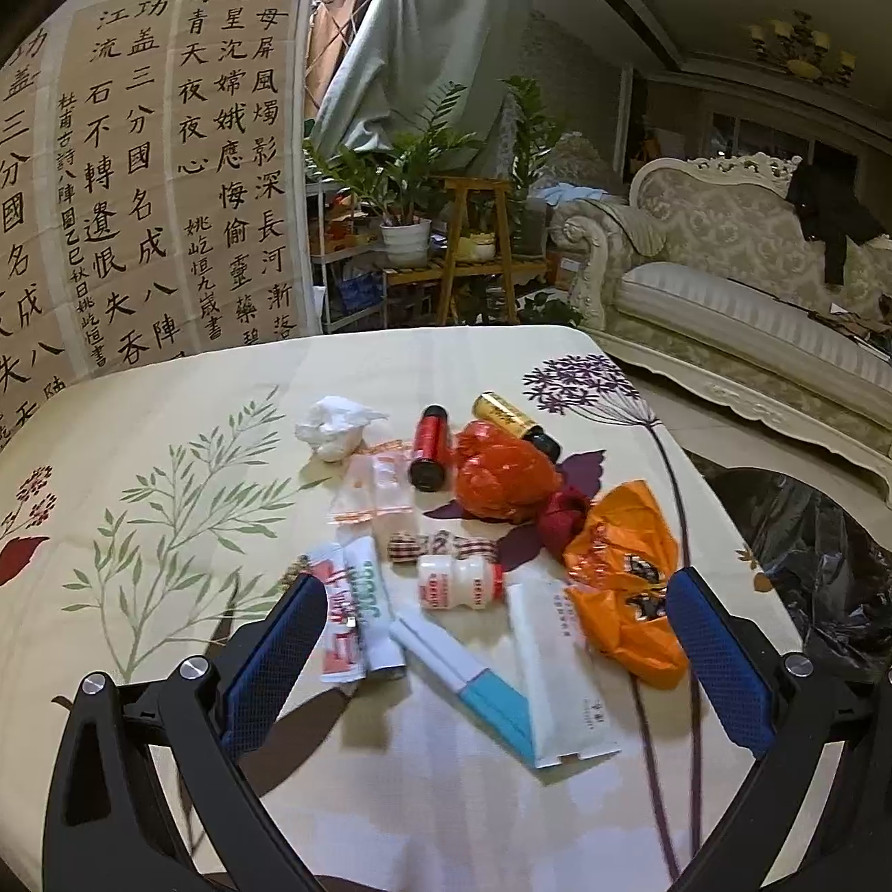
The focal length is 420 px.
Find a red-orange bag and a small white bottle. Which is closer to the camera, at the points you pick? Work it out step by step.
Red-orange bag: pixel (501, 474), depth ≈ 21.6 cm
Small white bottle: pixel (460, 582), depth ≈ 18.0 cm
Comparison: 18.0 < 21.6
Closer to the camera: small white bottle
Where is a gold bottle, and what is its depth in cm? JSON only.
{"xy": [511, 416], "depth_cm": 28.4}
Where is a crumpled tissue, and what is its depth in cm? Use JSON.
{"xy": [336, 429], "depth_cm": 24.9}
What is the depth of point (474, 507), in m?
0.22
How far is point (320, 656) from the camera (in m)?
0.17
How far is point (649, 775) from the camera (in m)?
0.13
